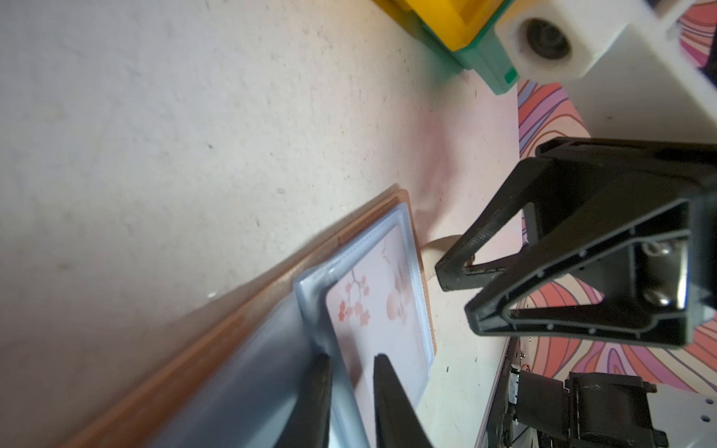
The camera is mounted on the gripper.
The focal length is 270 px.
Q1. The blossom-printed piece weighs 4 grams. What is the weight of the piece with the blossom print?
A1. 4 grams

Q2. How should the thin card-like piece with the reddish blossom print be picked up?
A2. Grip it gently by its edges so that it doesn't bend or get scratched.

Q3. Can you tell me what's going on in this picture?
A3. Black gripper fingers are near a pale, blossom-printed flat piece in a light-blue, brown-edged holder on a whitish table, with a second robot arm or gripper at the right.

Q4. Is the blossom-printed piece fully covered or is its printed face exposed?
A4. Its printed face is exposed.

Q5. Relative to the camera, is pixel x=203, y=23 nearer than pixel x=321, y=179?
A5. yes

Q6. in the picture how much farther away the point at x=381, y=315 is than the point at x=310, y=311
Roughly is fine.
A6. around 33 millimetres

